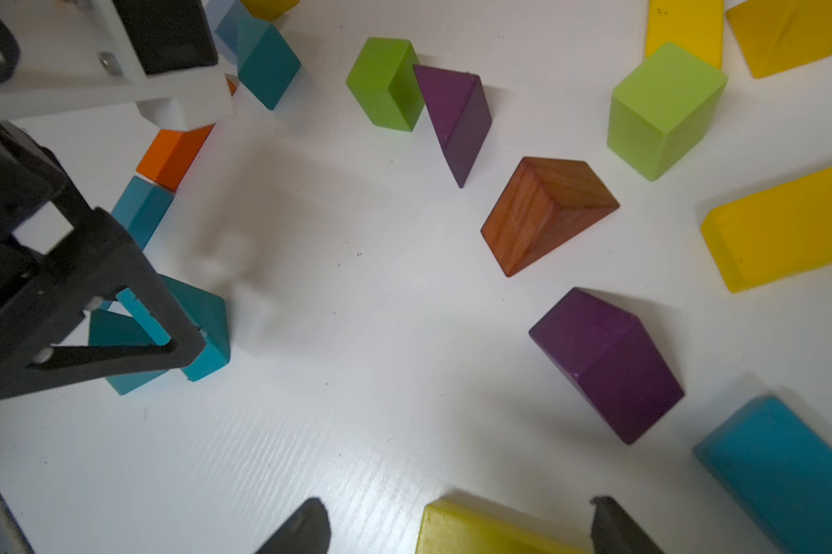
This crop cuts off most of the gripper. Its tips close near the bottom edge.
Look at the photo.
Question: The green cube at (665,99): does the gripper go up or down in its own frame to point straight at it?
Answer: up

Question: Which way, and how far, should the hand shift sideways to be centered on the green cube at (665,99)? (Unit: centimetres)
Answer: right 8.2 cm

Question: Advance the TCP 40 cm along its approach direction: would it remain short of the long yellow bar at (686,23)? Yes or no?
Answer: no

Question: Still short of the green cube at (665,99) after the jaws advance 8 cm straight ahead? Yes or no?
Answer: yes

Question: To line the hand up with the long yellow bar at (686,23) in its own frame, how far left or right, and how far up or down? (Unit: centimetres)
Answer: right 10.5 cm and up 12.6 cm

